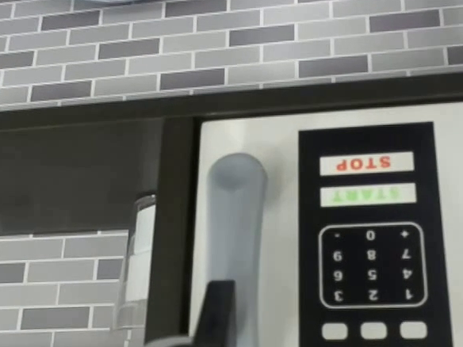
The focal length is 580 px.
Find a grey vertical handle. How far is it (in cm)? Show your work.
Location: (236, 176)
Endpoints: (207, 265), (257, 267)
Size in pixels = √((257 - 207)² + (267 - 265)²) = 50 px
Real size ≈ 1.5 cm
Distance from the camera = focal length × real size / size in pixels = 580 × 1.5 / 50 = 17.4 cm
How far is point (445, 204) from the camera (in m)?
0.193
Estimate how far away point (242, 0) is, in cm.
37.7
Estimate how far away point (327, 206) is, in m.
0.200
